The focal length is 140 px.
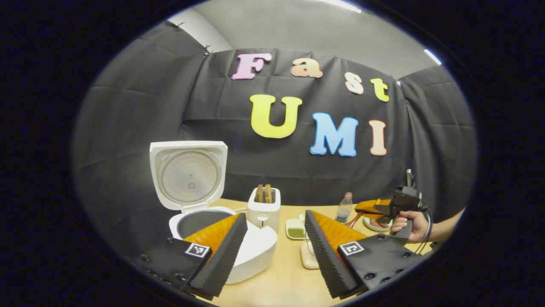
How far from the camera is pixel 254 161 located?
34.98 inches

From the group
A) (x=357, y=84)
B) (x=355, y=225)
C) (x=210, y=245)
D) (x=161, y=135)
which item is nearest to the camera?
(x=210, y=245)

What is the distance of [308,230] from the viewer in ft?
0.40

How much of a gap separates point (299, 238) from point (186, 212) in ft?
1.57

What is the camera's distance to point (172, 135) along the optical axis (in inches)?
29.34

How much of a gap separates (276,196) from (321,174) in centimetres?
43.2

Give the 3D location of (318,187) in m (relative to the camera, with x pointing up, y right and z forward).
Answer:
(-0.254, 0.318, 0.892)

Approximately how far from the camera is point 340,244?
6.9 cm

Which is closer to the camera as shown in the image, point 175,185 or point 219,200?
point 175,185

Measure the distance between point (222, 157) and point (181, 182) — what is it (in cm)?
17.2

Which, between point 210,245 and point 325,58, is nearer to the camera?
point 210,245

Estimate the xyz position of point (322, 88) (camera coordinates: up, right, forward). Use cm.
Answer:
(55.5, 36.8, 84.1)

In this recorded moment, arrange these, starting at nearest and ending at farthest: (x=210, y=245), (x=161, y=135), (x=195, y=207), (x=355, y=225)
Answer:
(x=210, y=245) < (x=195, y=207) < (x=355, y=225) < (x=161, y=135)

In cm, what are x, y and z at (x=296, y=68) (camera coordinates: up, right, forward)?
(77.2, 18.1, 84.8)

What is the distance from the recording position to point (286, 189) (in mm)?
905

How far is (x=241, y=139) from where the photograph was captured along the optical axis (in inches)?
34.50

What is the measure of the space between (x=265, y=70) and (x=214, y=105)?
1.621ft

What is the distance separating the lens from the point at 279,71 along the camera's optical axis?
2.799ft

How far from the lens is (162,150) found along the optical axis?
270 mm

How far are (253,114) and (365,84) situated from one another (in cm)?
98.7

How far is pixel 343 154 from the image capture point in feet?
2.83

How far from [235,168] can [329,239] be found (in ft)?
2.83

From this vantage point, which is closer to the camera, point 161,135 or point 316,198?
point 161,135
